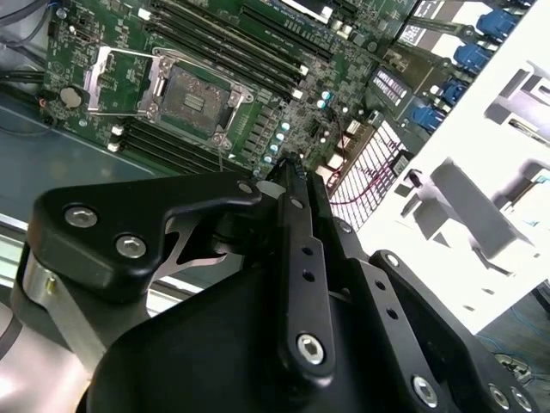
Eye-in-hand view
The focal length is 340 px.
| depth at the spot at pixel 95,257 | 67 mm |
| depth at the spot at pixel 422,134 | 218 mm |
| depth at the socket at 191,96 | 335 mm |
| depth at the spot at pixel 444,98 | 215 mm |
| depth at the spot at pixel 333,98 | 333 mm |
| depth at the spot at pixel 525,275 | 470 mm |
